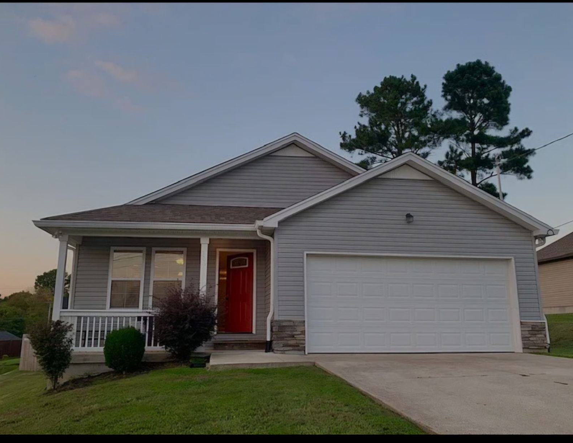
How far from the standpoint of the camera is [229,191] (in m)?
13.0

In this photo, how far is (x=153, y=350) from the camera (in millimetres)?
9525

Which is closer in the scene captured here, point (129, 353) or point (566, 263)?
point (129, 353)

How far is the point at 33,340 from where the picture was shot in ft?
26.3

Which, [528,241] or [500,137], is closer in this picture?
[528,241]

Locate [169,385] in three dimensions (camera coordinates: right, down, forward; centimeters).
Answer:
(-156, 220, 640)

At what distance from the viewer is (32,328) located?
812 cm

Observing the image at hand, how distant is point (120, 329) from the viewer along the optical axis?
343 inches

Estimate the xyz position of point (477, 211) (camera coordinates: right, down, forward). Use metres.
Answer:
(4.27, -0.21, 10.70)

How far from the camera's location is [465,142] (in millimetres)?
26126

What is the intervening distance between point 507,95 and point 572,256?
932 centimetres

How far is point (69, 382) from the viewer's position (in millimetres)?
8367

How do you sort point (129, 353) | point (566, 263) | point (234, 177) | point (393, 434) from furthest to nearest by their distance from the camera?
1. point (566, 263)
2. point (234, 177)
3. point (129, 353)
4. point (393, 434)

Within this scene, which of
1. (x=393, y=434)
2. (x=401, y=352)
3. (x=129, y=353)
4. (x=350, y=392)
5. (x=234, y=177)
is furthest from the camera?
(x=234, y=177)

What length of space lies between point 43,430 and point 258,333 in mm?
6766

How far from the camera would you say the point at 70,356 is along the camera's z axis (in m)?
8.39

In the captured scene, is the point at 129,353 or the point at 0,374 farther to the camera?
the point at 0,374

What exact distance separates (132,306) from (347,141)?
19.1m

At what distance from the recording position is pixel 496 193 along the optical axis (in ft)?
81.0

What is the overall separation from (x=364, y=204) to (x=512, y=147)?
726 inches

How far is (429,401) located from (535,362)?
4.36m

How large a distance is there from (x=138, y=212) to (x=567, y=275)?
21112 millimetres

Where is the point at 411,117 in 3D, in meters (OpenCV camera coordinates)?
(6.89, -5.71, 26.39)
